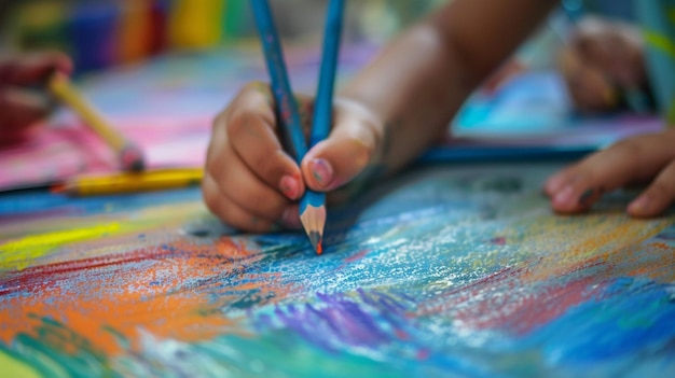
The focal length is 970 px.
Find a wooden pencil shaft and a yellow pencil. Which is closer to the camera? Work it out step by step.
Wooden pencil shaft: pixel (86, 111), depth ≈ 65.3 cm
Yellow pencil: pixel (132, 182), depth ≈ 53.2 cm
Compare the depths: 53.2 < 65.3
Answer: yellow pencil
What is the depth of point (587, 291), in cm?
39.6
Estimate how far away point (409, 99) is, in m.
0.533
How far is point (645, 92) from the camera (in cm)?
70.6
